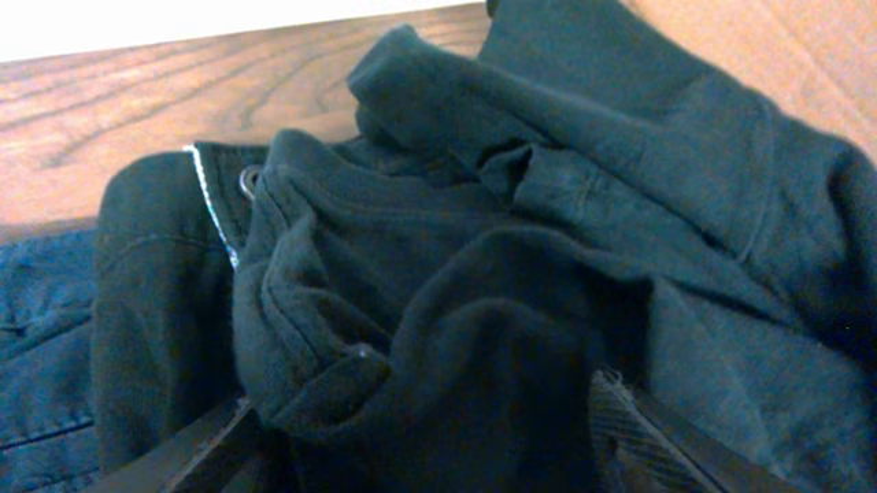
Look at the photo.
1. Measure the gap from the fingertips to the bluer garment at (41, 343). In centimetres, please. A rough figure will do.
11 centimetres
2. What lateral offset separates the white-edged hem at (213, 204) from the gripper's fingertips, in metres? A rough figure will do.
left: 0.06 metres
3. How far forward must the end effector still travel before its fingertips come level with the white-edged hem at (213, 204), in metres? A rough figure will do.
0.04 metres
